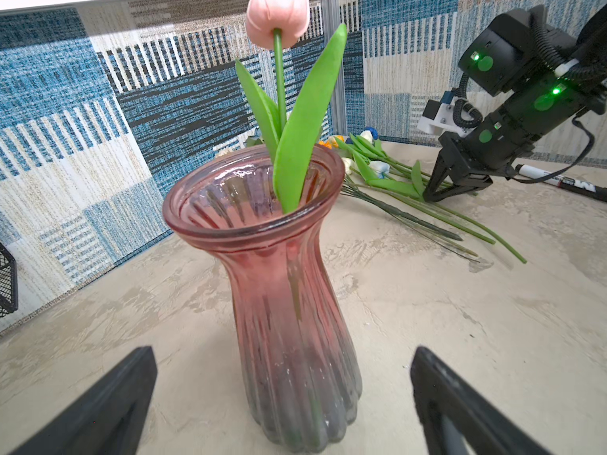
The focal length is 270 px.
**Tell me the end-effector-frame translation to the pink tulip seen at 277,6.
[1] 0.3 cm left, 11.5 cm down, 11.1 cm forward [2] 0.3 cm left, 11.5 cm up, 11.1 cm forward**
2

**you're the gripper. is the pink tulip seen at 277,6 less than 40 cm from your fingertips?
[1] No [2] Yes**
2

